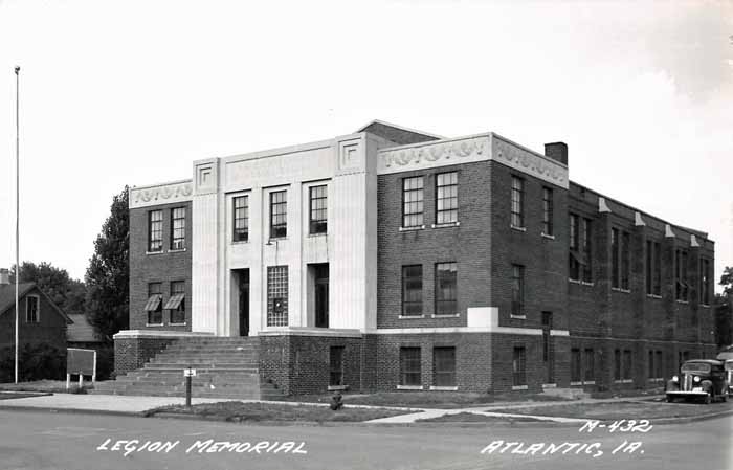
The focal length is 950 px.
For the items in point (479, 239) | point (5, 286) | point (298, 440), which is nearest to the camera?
point (298, 440)

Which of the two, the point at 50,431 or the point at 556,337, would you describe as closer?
the point at 50,431

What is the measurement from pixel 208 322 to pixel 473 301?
1215cm

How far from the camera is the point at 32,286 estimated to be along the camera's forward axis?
63.1 m

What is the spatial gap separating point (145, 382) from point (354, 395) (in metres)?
7.61

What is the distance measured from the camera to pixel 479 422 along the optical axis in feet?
72.7

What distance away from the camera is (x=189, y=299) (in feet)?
137

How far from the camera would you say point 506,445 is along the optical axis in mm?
17844

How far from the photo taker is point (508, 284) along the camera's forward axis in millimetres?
35219

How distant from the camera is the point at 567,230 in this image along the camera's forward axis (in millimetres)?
40406

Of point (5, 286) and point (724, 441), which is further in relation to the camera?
point (5, 286)

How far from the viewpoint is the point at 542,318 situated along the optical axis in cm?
3819

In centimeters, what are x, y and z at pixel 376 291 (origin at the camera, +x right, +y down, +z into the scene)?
(38, 217, 3650)

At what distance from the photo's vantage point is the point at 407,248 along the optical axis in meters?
35.9

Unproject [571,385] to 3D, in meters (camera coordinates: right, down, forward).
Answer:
(8.76, 6.45, 40.69)

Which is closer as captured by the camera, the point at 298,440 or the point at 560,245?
the point at 298,440

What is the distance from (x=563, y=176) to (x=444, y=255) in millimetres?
8061

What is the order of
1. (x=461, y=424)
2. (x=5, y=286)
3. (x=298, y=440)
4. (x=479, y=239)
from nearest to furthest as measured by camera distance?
(x=298, y=440), (x=461, y=424), (x=479, y=239), (x=5, y=286)

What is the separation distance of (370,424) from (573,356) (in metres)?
21.2

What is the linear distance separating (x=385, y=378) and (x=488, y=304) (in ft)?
16.5

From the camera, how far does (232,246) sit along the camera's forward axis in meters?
39.8

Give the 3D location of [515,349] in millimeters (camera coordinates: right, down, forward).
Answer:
(5624, 4302, 35844)

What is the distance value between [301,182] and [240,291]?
5.78 metres
